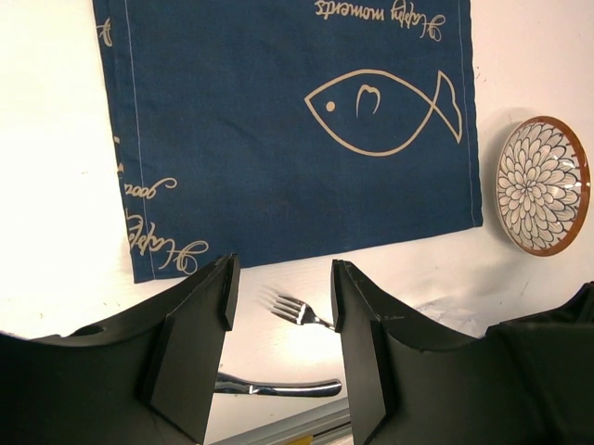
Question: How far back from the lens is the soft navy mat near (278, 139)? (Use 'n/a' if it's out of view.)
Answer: Roughly 40.4 centimetres.

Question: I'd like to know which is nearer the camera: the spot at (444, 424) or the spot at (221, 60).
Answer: I'd say the spot at (444, 424).

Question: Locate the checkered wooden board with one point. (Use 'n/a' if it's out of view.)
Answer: n/a

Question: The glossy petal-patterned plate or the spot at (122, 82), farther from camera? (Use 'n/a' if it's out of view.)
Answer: The glossy petal-patterned plate is more distant.

